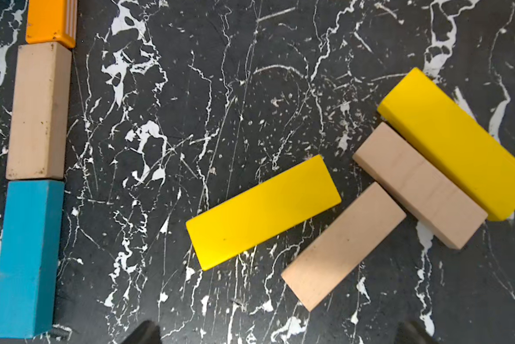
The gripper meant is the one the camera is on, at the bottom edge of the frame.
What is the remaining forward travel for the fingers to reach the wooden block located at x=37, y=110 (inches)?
5 in
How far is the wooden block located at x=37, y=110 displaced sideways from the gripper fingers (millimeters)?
Left by 164 mm
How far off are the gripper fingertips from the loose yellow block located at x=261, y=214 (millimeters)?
84 mm
